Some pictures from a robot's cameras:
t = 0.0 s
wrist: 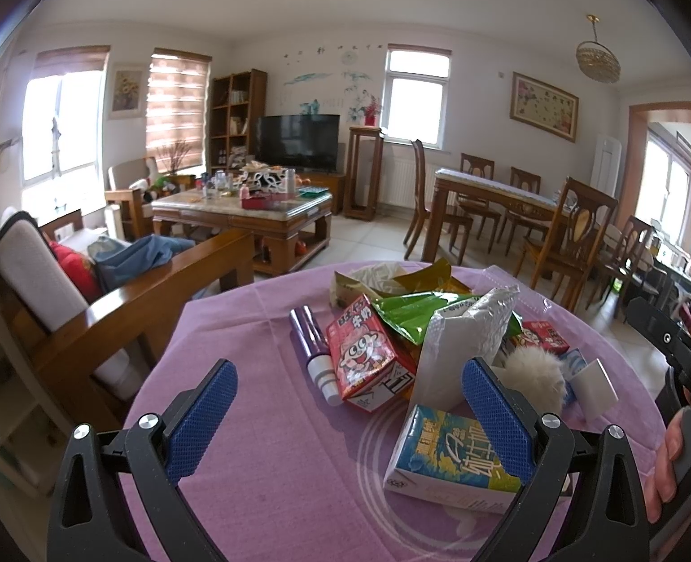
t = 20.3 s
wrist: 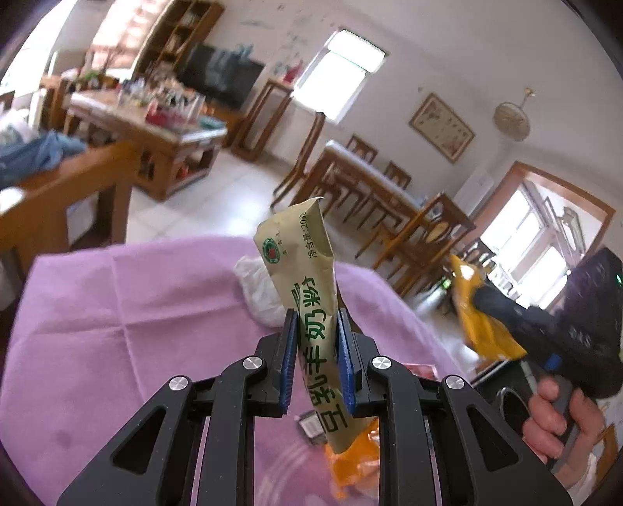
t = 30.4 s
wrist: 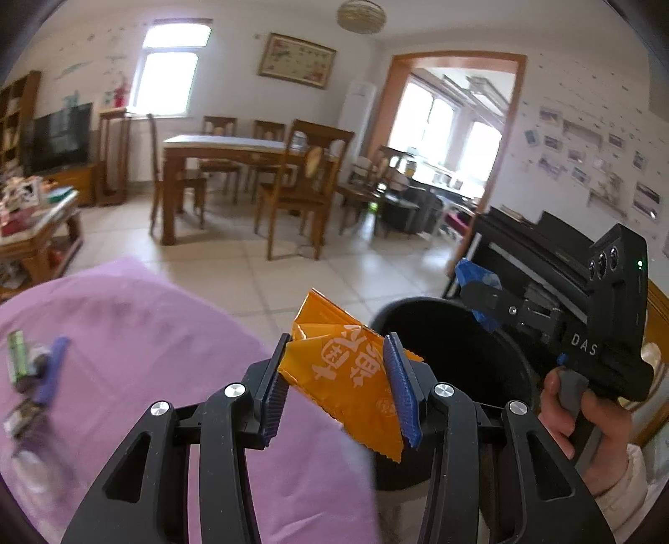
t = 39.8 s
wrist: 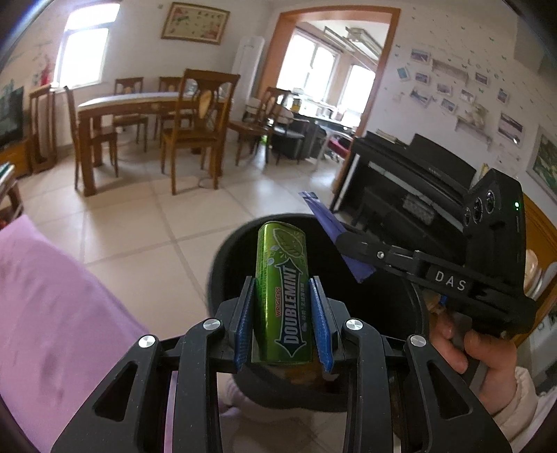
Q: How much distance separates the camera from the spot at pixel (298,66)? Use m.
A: 3.06m
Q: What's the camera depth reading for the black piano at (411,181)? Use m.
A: 1.23m
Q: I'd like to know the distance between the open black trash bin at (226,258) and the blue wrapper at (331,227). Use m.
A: 0.12m
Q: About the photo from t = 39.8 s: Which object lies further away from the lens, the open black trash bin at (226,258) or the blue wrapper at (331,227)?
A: The open black trash bin
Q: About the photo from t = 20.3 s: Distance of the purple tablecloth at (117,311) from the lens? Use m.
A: 0.14m
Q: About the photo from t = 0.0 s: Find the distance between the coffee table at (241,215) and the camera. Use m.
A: 1.70m
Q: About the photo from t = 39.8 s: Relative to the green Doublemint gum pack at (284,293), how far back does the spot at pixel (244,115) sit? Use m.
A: 2.82m
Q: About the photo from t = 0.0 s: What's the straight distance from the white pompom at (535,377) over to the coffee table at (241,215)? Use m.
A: 1.81m
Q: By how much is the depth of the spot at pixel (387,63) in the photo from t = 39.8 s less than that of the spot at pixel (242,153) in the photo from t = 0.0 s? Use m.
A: 2.09m
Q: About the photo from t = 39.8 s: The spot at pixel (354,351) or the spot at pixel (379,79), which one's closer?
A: The spot at pixel (354,351)
